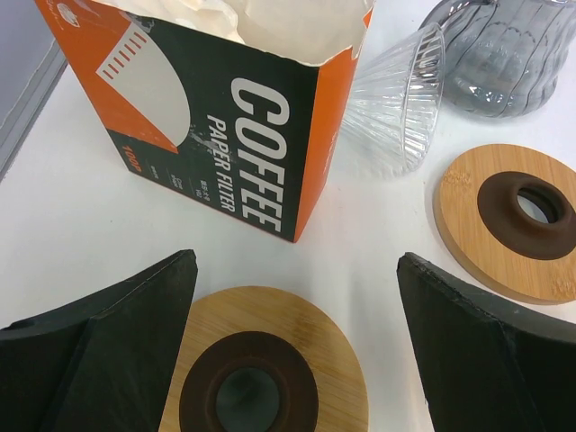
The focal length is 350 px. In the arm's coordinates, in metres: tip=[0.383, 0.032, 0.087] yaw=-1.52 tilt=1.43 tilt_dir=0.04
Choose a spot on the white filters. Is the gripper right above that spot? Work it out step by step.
White filters: pixel (209, 18)
Where the gripper would land: (289, 307)
Gap right in the picture ≈ -0.044 m
Gap up in the picture ≈ 0.110 m
Picture right, in the arm's axes = (cos(yaw), sin(yaw)) = (cos(-1.52), sin(-1.52)) = (0.051, -0.999)
Picture up, in the arm's axes = (-sin(yaw), cos(yaw)) = (0.999, 0.051)
Move = gap right × picture right + gap up × picture up = -0.044 × (0.051, -0.999) + 0.110 × (0.999, 0.051) = (0.108, 0.050) m
Goal = tip + move = (0.383, 0.032) + (0.108, 0.050) = (0.491, 0.082) m
Length of the move = √(0.108² + 0.050²) = 0.119 m
Lined up (within 0.02 m)? 0.119 ≥ 0.02, so no
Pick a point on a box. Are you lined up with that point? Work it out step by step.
Box: pixel (225, 135)
Where the gripper would land: (289, 307)
Gap right in the picture ≈ -0.035 m
Gap up in the picture ≈ 0.063 m
Picture right, in the arm's axes = (cos(yaw), sin(yaw)) = (cos(-1.52), sin(-1.52)) = (0.051, -0.999)
Picture up, in the arm's axes = (-sin(yaw), cos(yaw)) = (0.999, 0.051)
Move = gap right × picture right + gap up × picture up = -0.035 × (0.051, -0.999) + 0.063 × (0.999, 0.051) = (0.061, 0.038) m
Goal = tip + move = (0.383, 0.032) + (0.061, 0.038) = (0.444, 0.070) m
Length of the move = √(0.061² + 0.038²) = 0.072 m
Lined up (within 0.02 m)? 0.072 ≥ 0.02, so no
